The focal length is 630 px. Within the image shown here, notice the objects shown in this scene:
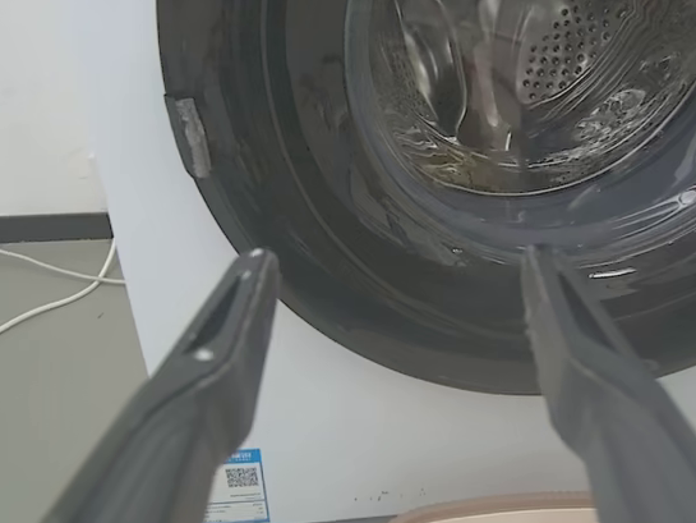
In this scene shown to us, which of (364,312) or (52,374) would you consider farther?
(52,374)

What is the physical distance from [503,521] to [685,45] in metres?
0.394

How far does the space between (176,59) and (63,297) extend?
2.582 ft

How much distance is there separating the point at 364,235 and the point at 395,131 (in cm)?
7.6

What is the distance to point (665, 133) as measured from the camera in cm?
45.2

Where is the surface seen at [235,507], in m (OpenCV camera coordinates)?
(-0.104, 0.230, 0.612)

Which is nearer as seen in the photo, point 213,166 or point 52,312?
point 213,166

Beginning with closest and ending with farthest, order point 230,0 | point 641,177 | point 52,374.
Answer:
point 230,0
point 641,177
point 52,374

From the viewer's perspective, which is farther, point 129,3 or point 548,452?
point 548,452

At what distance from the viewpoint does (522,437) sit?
22.57 inches

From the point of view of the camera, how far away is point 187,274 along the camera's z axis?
451 mm

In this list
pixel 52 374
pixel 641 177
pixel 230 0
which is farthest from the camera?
pixel 52 374

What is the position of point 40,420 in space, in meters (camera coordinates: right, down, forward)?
(-0.378, 0.195, 0.820)

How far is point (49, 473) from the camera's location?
2.442 feet

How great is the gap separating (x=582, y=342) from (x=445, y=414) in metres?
0.492

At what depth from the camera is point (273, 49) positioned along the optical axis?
0.351 meters

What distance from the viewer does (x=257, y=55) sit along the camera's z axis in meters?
0.350

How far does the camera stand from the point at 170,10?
32.9cm

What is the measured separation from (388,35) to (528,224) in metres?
0.176

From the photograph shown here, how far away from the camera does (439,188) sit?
1.508 feet

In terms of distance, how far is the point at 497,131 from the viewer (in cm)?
46.3

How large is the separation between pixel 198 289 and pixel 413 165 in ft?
0.570

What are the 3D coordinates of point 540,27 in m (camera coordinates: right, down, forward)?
(0.137, -0.167, 0.425)
